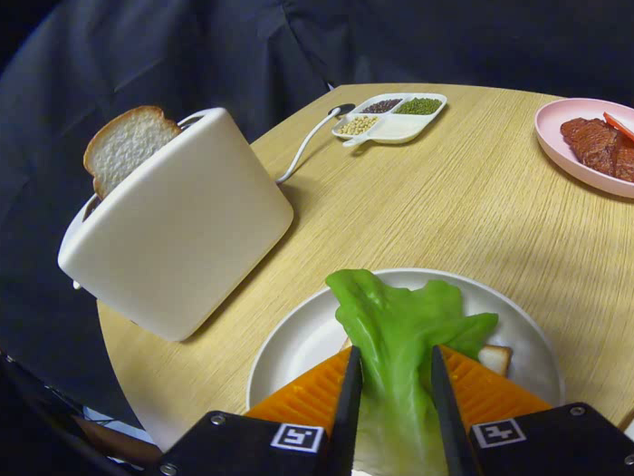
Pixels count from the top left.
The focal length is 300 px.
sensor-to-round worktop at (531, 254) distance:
18.9 cm
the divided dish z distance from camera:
40.2 cm
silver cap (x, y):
Not found
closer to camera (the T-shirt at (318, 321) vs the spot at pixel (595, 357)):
Not in the image
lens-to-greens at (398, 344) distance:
13.6 cm
